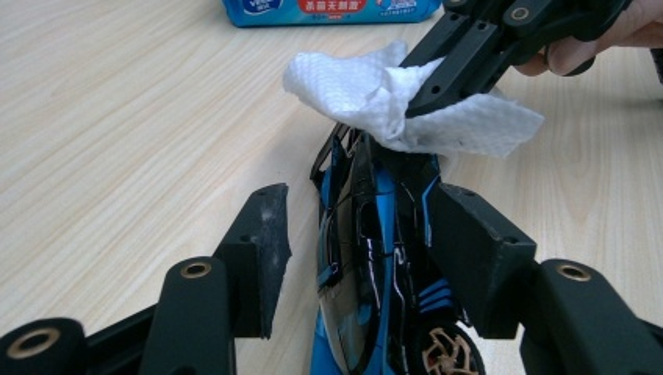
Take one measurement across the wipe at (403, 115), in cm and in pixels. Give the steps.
Physical size ≈ 3.4 cm
Endpoints: (387, 147), (431, 61)
Apparent size = √((431 - 387)² + (147 - 61)²) = 97 px
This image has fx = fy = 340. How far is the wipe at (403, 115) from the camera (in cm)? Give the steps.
Depth = focal length · physical size / apparent size = 340 · 3.4 / 97 = 11.9 cm
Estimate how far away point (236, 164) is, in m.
0.208
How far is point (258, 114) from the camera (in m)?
0.238
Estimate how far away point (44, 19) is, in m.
0.303
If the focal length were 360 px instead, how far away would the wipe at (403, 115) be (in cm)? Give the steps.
Depth = focal length · physical size / apparent size = 360 · 3.4 / 97 = 12.6 cm
